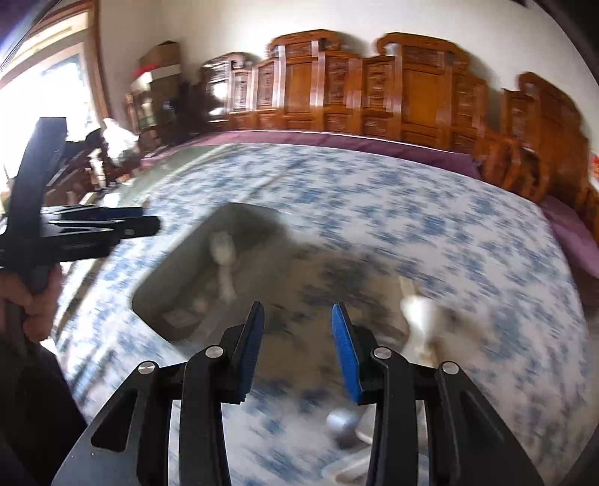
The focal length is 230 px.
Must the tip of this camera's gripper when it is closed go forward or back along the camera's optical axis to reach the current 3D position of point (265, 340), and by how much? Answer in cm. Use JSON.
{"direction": "forward", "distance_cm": 9.8}

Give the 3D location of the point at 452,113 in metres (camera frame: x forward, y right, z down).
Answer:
(0.808, 0.774, -0.698)

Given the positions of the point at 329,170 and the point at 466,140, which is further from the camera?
the point at 466,140

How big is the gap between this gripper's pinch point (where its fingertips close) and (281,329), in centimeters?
11.7

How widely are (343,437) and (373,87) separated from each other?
135.6 cm

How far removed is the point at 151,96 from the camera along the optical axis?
1.26 m

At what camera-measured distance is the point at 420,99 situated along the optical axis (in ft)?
2.82

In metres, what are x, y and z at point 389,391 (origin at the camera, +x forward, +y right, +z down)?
(0.054, 0.026, 0.040)

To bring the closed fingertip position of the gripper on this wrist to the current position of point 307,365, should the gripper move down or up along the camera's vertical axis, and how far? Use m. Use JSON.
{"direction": "down", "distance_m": 0.072}

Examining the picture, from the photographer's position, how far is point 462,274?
0.26 m

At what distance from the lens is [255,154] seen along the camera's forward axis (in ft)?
2.12

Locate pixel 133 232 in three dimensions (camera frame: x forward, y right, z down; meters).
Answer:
(0.159, -0.140, -0.017)

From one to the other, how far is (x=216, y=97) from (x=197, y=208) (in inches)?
61.22

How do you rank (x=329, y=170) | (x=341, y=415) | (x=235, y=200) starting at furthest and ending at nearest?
(x=329, y=170), (x=235, y=200), (x=341, y=415)

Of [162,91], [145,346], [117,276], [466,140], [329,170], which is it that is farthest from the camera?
[162,91]

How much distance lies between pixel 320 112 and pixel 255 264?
1.20 metres

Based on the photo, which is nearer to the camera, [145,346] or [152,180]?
[145,346]

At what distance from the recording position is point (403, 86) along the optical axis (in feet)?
2.84

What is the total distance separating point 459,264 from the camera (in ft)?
0.89

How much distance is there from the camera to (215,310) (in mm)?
258

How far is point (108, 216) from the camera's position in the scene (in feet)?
0.57

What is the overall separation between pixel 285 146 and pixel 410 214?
46.9 centimetres

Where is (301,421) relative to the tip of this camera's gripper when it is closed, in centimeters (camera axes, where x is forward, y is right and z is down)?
(3.3, 0.2, 11.2)

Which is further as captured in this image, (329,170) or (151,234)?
(329,170)

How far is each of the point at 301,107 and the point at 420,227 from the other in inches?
47.53

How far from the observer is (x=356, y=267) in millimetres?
288

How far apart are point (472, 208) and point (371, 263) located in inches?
11.55
